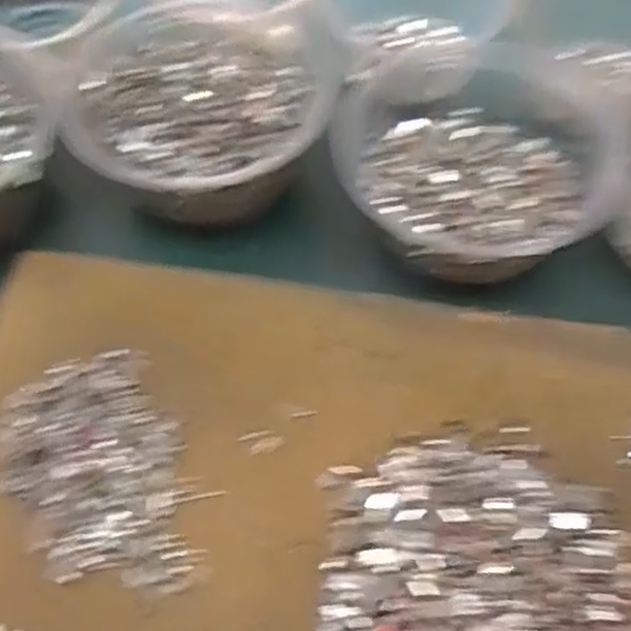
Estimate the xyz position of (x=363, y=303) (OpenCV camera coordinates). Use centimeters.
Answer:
(2.4, -0.6, 39.4)

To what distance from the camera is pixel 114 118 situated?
0.403 metres

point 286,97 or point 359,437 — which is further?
point 286,97

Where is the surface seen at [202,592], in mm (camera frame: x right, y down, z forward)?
(-47, 114, 316)

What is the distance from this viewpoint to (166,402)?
36.6 cm

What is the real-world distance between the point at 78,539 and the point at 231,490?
68 millimetres

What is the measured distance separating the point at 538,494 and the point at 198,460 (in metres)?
0.149

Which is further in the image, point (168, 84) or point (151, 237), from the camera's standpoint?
point (151, 237)

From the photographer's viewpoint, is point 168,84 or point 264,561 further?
point 168,84

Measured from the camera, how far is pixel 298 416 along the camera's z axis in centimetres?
36.2

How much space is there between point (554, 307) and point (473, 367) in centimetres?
8.5

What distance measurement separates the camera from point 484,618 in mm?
296

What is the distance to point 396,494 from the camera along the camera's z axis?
0.330 metres

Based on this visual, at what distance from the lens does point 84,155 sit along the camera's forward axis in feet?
1.278

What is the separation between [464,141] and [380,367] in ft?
0.448

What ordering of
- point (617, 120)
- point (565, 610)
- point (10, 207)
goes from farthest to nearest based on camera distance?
point (10, 207) → point (617, 120) → point (565, 610)

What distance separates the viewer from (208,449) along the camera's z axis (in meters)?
0.351

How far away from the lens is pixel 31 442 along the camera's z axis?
34.3cm

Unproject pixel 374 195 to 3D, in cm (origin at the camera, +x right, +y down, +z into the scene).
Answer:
(2.9, -5.8, 38.4)

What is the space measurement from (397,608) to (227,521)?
0.083m

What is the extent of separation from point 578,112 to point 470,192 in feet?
0.332

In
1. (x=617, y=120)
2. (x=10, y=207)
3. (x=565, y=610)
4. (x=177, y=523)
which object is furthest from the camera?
(x=10, y=207)

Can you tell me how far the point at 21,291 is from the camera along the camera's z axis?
1.270 feet
